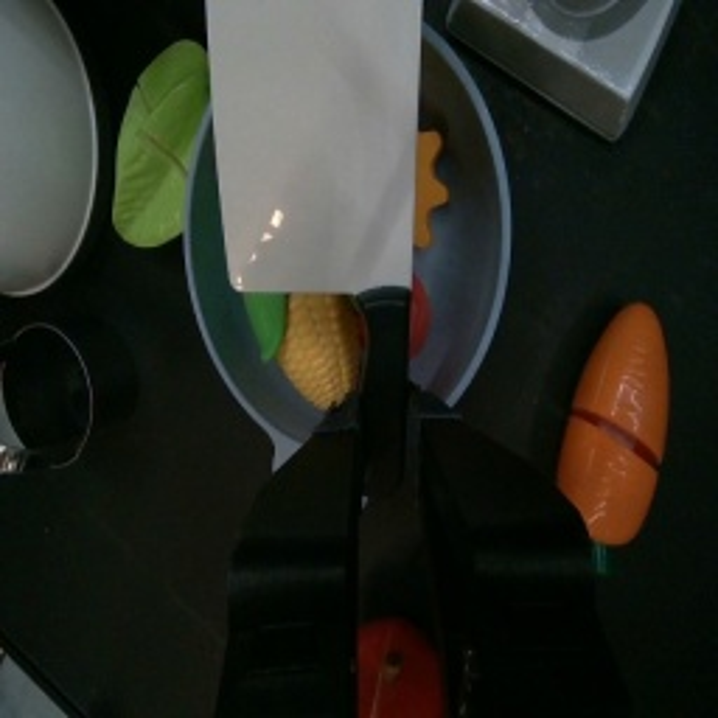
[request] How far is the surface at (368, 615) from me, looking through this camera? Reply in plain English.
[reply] Measured from the camera, the surface at (368, 615) is 243 millimeters away.
